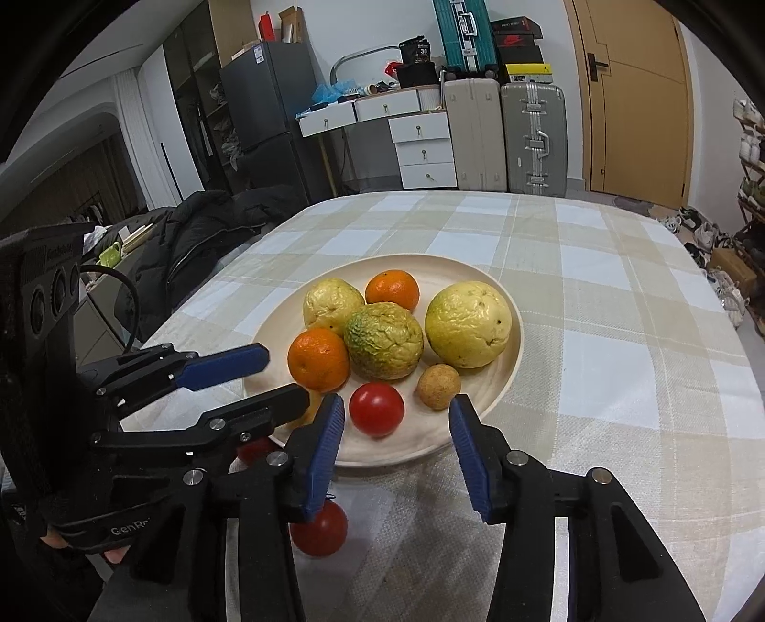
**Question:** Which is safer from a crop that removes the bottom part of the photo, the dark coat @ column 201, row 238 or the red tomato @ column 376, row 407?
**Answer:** the dark coat

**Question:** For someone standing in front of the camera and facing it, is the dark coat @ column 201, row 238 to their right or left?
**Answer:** right

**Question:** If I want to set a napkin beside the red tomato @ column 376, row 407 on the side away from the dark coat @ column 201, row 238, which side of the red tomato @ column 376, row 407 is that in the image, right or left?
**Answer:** right

